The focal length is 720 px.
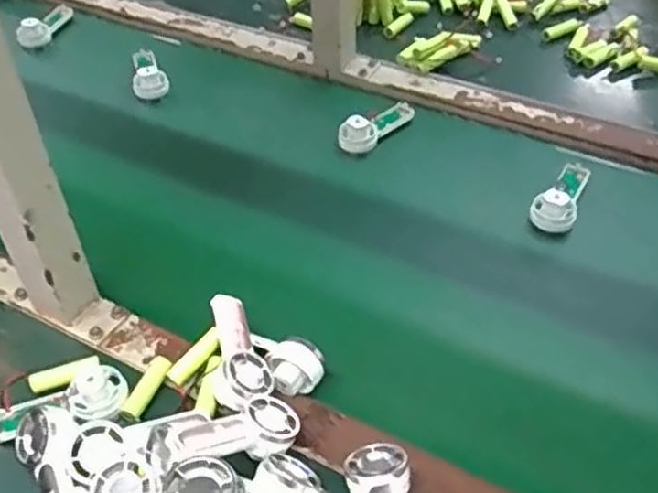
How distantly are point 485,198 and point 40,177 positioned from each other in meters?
0.393

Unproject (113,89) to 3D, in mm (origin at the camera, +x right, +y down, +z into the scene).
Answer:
(-250, -182, 831)

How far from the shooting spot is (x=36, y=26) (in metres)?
0.916

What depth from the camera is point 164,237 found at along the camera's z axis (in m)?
0.644

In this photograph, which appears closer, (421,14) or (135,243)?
(135,243)

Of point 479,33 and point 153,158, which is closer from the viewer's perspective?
point 153,158

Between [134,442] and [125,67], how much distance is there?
0.545 metres

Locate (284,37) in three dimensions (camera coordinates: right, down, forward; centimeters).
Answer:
(-5.6, -26.2, 90.1)

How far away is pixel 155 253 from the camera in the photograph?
63.1 cm

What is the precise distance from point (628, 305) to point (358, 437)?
0.252 m

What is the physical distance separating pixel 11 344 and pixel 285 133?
351 millimetres

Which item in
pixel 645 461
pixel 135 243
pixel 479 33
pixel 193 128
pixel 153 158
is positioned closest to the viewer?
pixel 645 461

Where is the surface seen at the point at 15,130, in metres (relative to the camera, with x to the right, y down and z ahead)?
(-0.204, -0.075, 0.466)

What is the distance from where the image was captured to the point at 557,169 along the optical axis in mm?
700

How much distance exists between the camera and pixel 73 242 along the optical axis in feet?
1.796

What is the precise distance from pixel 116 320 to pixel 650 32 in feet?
2.445

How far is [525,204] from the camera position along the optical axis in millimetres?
667

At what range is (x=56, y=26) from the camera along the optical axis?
37.23 inches

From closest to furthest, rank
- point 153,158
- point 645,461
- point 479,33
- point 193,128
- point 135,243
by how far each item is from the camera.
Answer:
point 645,461 < point 135,243 < point 153,158 < point 193,128 < point 479,33

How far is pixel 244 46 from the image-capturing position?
901mm

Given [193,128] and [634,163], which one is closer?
[634,163]

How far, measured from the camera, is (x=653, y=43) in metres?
0.901

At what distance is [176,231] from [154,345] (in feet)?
0.407
